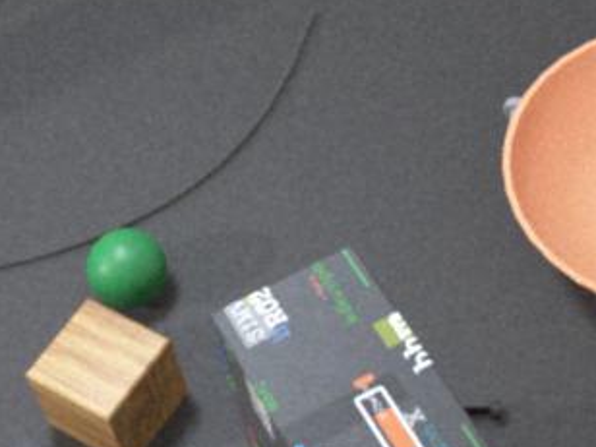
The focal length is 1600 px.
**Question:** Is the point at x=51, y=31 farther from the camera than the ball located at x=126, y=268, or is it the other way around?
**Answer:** The point at x=51, y=31

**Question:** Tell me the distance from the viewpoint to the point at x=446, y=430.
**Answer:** Around 0.552 m

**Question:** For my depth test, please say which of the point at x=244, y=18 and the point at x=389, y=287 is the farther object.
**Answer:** The point at x=244, y=18

